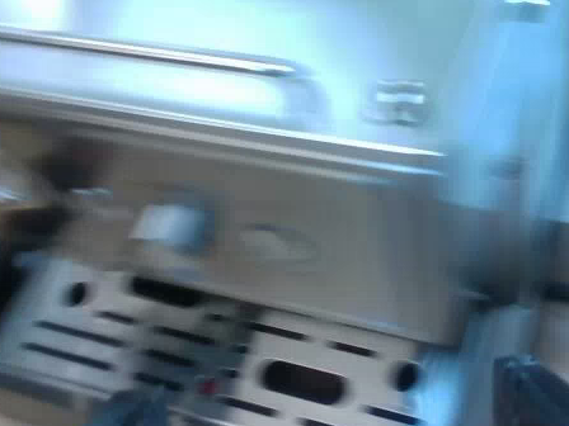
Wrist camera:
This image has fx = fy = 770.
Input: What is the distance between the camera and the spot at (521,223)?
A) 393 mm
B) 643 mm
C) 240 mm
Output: A
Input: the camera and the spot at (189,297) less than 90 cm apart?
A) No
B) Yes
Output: B
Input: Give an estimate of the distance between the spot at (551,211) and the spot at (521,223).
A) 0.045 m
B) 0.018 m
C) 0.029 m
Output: A
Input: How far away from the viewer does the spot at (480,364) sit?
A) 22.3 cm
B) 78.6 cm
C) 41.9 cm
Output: C
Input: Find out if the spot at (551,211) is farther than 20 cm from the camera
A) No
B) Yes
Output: B
